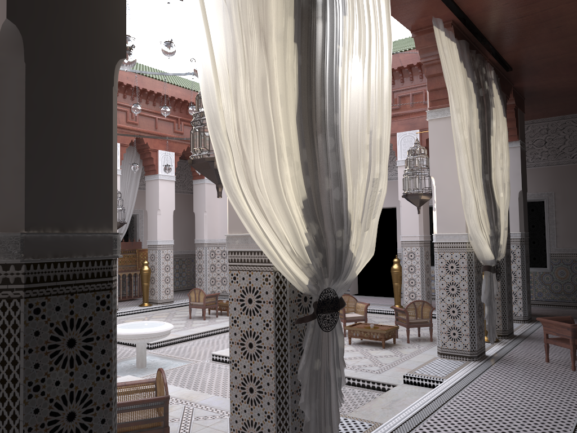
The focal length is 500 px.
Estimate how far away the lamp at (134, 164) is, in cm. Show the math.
Edges: (134, 138), (134, 172)
Real size ≈ 32.4 cm
Size in the image = 172 − 138 = 34 px
Depth = focal length × real size ÷ size in the image = 500 × 32.4 ÷ 34 = 476.5 cm
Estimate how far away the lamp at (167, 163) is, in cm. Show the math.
Edges: (166, 139), (168, 173)
Real size ≈ 34.0 cm
Size in the image = √((168 − 166)² + (173 − 139)²) = 34 px
Depth = focal length × real size ÷ size in the image = 500 × 34.0 ÷ 34 = 500.0 cm
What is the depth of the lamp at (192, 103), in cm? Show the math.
Edges: (193, 74), (192, 116)
Real size ≈ 35.3 cm
Size in the image = √((193 − 192)² + (116 − 74)²) = 42 px
Depth = focal length × real size ÷ size in the image = 500 × 35.3 ÷ 42 = 420.2 cm
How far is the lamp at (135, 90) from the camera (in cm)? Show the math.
Edges: (135, 74), (136, 116)
Real size ≈ 33.5 cm
Size in the image = √((136 − 135)² + (116 − 74)²) = 42 px
Depth = focal length × real size ÷ size in the image = 500 × 33.5 ÷ 42 = 398.8 cm
